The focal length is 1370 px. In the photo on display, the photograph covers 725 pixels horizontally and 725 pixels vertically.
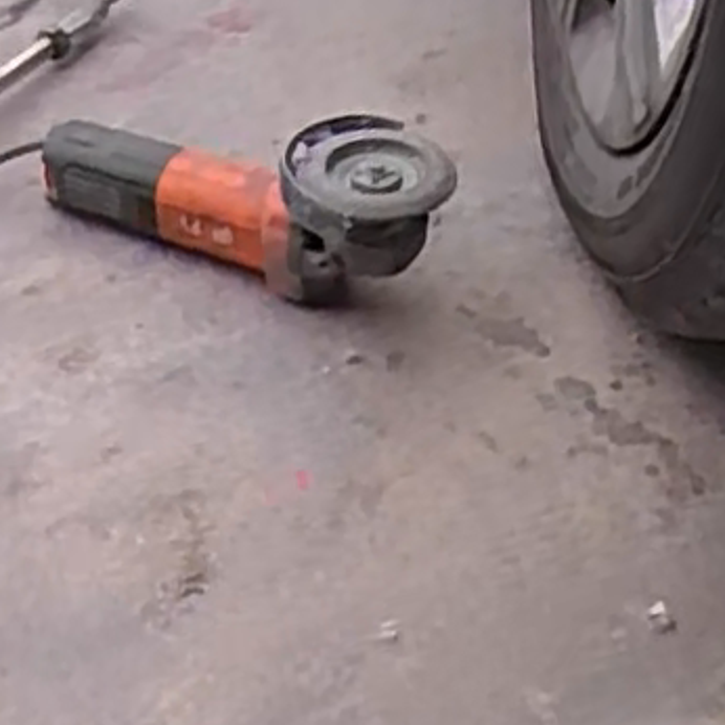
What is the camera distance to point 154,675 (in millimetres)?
643

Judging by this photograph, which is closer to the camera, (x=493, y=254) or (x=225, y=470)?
(x=225, y=470)

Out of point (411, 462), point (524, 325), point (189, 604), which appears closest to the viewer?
point (189, 604)

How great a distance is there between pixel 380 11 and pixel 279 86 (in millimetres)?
149

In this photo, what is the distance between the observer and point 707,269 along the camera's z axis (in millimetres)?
637

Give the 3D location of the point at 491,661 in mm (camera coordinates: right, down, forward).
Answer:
(61, 142, 658)

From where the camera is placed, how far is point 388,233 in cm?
77.0

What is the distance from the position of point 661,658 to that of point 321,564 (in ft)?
0.556

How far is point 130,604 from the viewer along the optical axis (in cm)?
66.9

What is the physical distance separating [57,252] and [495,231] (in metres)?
0.283

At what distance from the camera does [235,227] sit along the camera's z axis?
82.0cm

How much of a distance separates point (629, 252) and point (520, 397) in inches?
4.30

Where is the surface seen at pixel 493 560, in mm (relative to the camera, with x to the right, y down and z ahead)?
(66, 100, 702)

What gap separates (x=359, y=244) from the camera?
77.0cm

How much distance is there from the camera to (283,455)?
0.747 m

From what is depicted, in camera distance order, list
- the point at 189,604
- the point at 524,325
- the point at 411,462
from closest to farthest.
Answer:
the point at 189,604, the point at 411,462, the point at 524,325

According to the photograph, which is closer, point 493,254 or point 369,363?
point 369,363

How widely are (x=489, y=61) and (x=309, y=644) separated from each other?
21.36 inches

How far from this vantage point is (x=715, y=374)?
0.806 meters

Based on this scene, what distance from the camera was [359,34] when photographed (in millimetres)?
1063

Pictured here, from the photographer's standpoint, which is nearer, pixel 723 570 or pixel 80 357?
pixel 723 570

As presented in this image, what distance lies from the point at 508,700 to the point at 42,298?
0.382m

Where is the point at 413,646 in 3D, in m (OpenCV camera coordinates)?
(0.024, 0.137, 0.663)
